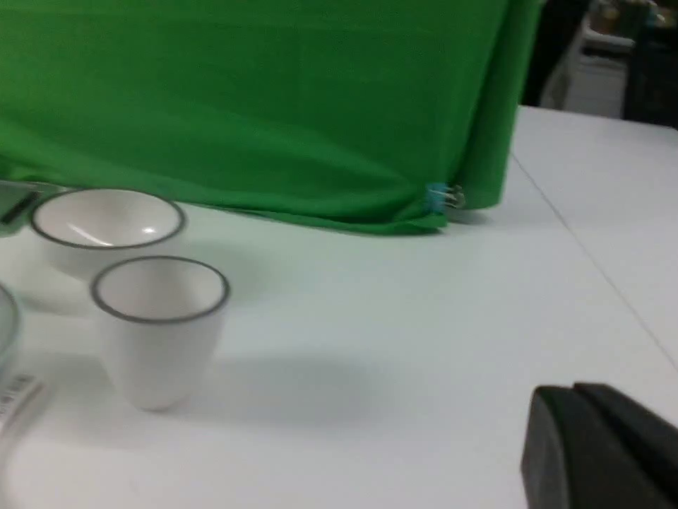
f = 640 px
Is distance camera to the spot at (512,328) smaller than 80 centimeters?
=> yep
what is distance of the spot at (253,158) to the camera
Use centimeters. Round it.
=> From the lens, the spot at (253,158) is about 65 centimeters away.
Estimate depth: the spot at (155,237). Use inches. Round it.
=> In this image, the depth of the spot at (155,237) is roughly 20 inches.
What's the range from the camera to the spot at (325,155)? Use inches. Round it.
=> Relative to the camera, the spot at (325,155) sits at a depth of 26 inches.
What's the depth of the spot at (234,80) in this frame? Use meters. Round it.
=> In camera coordinates, the spot at (234,80) has a depth of 0.62 meters.
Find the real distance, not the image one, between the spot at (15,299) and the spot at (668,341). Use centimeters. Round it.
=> As the crow flies, the spot at (15,299) to the spot at (668,341) is 51 centimeters.
